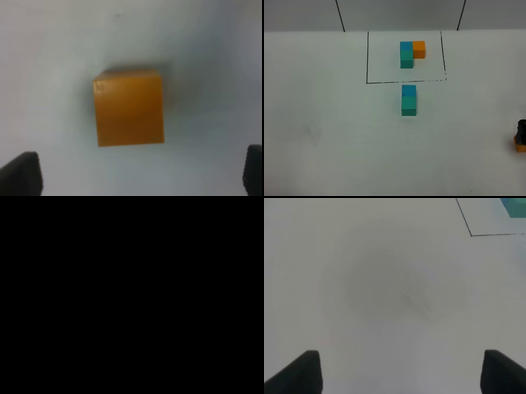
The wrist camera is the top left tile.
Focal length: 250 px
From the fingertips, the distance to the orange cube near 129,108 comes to 3 centimetres.
